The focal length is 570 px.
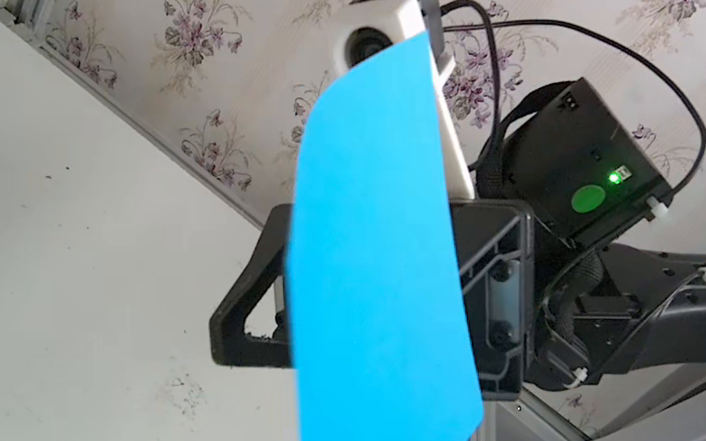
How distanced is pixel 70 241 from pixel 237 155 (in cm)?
31.8

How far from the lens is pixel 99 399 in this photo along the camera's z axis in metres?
0.461

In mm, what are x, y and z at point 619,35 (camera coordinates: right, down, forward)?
(310, -203, 687)

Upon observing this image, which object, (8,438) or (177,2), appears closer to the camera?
(8,438)

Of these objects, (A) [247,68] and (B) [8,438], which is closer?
(B) [8,438]

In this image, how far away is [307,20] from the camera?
72.7 cm

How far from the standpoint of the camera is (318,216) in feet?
0.322

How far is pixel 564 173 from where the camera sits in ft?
0.945

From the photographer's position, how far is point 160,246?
2.002ft

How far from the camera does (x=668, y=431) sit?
0.481 m

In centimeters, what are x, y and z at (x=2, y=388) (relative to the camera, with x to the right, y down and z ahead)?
(-26.8, 11.9, 41.9)

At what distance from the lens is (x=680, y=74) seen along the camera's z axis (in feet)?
2.286

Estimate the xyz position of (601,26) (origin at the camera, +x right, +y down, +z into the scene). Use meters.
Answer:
(0.288, -0.214, 0.686)

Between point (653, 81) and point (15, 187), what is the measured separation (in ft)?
2.362

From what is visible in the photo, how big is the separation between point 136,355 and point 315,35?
1.425 ft

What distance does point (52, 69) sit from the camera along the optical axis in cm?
68.7

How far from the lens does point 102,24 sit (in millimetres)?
768

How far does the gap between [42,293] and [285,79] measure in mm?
408

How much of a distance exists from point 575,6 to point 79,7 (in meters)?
0.644

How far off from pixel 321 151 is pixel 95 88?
74.2 centimetres
